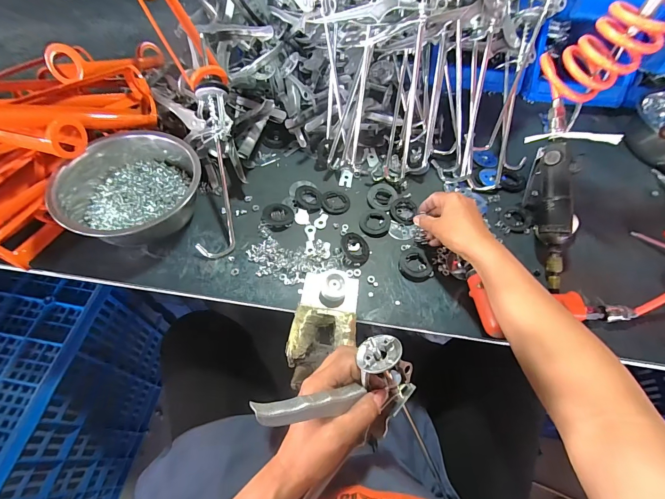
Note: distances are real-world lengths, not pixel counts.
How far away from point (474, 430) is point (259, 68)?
25.32 inches

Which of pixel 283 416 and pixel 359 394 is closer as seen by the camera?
pixel 283 416

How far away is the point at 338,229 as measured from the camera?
51.2cm

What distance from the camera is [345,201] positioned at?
0.543 m

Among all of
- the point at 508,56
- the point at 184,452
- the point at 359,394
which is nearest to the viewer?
the point at 359,394

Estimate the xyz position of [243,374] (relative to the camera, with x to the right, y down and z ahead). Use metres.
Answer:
(-0.139, 0.194, 0.517)

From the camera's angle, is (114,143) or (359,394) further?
(114,143)

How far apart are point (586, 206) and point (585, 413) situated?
1.266 ft

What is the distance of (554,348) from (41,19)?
1.198 meters

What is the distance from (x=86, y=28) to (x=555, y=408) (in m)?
1.172

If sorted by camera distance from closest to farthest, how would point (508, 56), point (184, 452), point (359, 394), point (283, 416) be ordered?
point (283, 416), point (359, 394), point (184, 452), point (508, 56)

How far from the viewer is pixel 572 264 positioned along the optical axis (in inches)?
20.19

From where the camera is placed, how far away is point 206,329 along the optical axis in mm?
542

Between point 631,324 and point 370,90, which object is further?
point 370,90

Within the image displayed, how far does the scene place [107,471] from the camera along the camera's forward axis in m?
0.754

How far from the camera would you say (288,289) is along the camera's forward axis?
454mm

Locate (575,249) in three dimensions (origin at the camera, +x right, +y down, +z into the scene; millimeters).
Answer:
(384, 0, 523)

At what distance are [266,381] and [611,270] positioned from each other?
1.850 feet

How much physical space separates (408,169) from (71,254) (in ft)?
1.726

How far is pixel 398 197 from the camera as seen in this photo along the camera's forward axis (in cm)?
54.2

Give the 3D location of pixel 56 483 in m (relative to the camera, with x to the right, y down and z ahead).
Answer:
(-0.502, 0.426, 0.602)

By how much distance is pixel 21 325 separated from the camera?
1.951 feet

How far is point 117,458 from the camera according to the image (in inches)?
30.72
